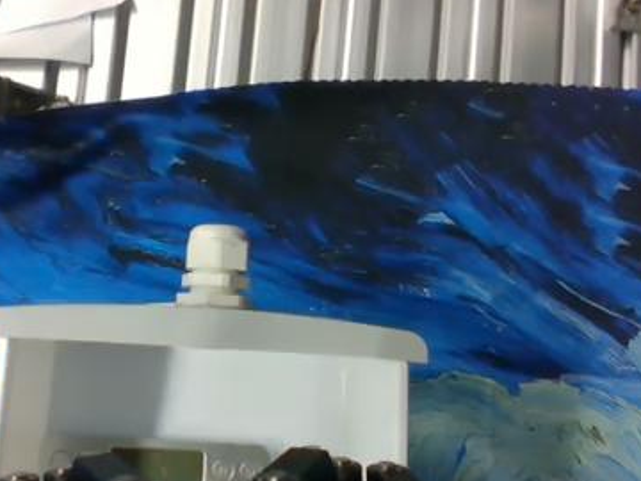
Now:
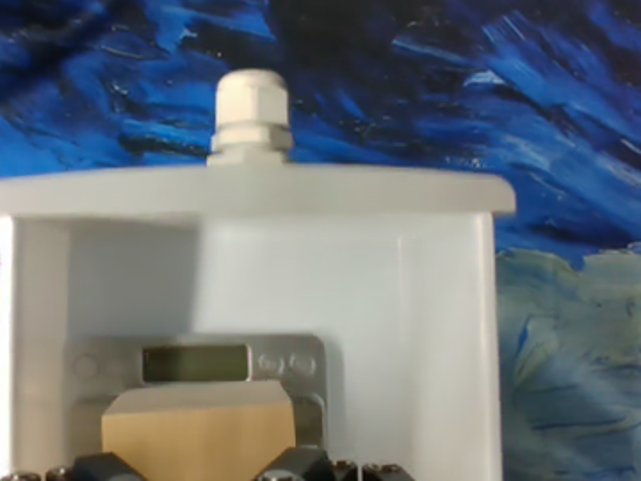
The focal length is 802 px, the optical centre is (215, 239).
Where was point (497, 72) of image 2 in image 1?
[448, 213]
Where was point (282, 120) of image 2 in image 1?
[242, 267]
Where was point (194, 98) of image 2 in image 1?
[179, 217]
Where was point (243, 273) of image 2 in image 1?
[204, 387]
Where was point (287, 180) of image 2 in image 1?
[242, 322]
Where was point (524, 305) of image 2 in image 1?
[464, 424]
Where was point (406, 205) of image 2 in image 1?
[336, 351]
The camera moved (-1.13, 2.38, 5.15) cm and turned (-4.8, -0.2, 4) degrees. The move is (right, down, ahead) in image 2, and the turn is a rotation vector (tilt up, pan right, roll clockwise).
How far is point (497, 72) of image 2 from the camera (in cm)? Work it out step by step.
Same point in image 1: (448, 213)
Lens distortion: small
Corrected for the turn = (448, 213) rotated by (4.8, 0.2, -4) degrees = (448, 129)
Parallax in y = 129 − 72 = 57 px
Pixels from centre = 129 − 239 = -110 px
Depth = (focal length × move down − pixels from centre × move ahead) / parallax = (802 × 2.38 − (-110) × 5.15) / 57 = (1908.76 − (-566.5)) / 57 = 2475.26 / 57 = 43.4 cm
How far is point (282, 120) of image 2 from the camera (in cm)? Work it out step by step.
Same point in image 1: (242, 267)
Lens distortion: small
Corrected for the turn = (242, 267) rotated by (4.8, 0.2, -4) degrees = (244, 198)
Parallax in y = 198 − 120 = 78 px
Pixels from centre = 198 − 239 = -41 px
Depth = (focal length × move down − pixels from centre × move ahead) / parallax = (802 × 2.38 − (-41) × 5.15) / 78 = (1908.76 − (-211.15)) / 78 = 2119.91 / 78 = 27.2 cm
